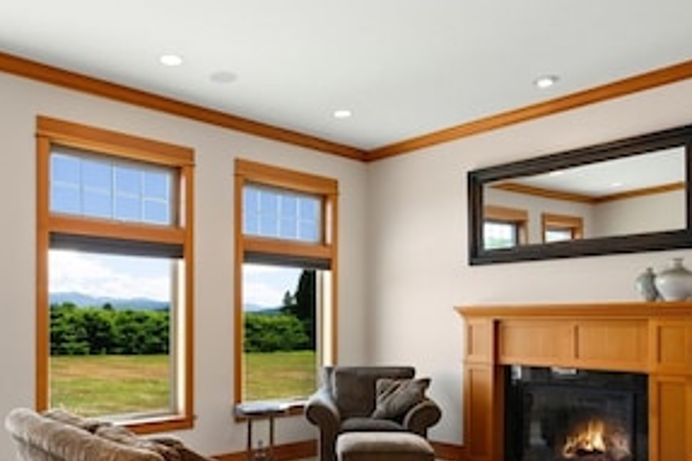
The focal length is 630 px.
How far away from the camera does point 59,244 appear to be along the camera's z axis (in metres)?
4.22

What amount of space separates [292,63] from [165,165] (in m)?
1.32

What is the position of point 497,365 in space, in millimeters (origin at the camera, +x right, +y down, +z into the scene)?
(1208, 1141, 5314)

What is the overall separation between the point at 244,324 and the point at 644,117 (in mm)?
3385

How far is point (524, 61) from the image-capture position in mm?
4574

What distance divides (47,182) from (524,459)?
13.9ft

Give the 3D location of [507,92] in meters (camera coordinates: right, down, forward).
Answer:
(1.15, -0.97, 5.15)

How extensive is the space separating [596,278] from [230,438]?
3117mm

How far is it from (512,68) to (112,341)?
3.42 meters

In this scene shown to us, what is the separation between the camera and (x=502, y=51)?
4.41 meters

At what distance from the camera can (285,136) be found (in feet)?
19.2

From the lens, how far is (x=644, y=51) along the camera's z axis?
14.9 ft

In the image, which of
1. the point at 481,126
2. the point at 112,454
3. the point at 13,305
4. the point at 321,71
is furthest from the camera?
the point at 481,126

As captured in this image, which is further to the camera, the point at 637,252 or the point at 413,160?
the point at 413,160

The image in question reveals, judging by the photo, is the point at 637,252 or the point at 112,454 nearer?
the point at 112,454

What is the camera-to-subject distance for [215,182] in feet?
17.2

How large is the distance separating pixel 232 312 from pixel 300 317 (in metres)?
0.99

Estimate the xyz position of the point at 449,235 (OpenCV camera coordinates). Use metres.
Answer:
(0.88, 0.09, 5.95)

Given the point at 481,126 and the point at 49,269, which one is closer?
the point at 49,269

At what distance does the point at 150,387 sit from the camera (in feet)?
15.6

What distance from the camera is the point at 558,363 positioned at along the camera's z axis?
4970mm

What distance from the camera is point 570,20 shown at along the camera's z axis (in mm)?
4020

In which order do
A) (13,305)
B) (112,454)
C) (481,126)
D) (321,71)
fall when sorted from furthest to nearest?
(481,126)
(321,71)
(13,305)
(112,454)
